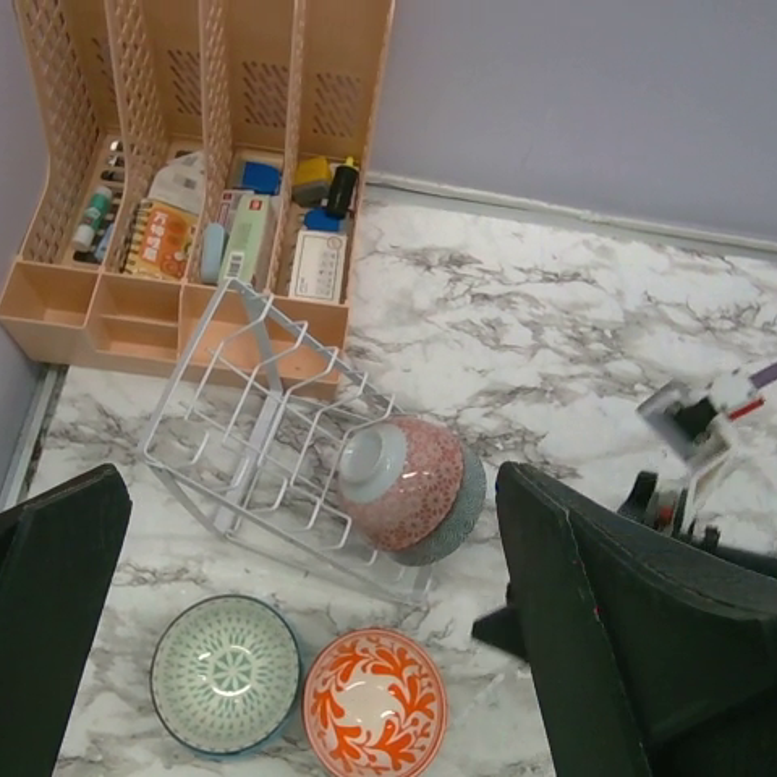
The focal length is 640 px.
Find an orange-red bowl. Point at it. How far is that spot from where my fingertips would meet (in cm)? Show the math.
Where the fingertips would meet: pixel (311, 476), depth ≈ 14.9 cm
Orange-red bowl: pixel (374, 708), depth ≈ 53.1 cm
Forward = object depth - fingertip depth = 53.1 - 14.9 = 38.2 cm
Right of the fingertips ≈ 3.4 cm
Down from the fingertips ≈ 24.3 cm
Straight-line distance = sqrt(forward^2 + right^2 + down^2) = sqrt(38.2^2 + 3.4^2 + 24.3^2) = 45.4 cm
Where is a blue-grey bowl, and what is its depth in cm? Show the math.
Location: (454, 530)
Opposite edges: (416, 566), (482, 466)
Size in pixels = sqrt((482 - 416)^2 + (566 - 466)^2) = 120 px
True size ≈ 9.8 cm
Distance from the camera = focal length * true size / size in pixels = 640 * 9.8 / 120 = 52.3 cm
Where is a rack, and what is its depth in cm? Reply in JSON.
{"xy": [144, 81], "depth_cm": 65.9}
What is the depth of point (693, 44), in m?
0.60
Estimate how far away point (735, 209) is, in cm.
77.8
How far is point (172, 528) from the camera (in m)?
0.60
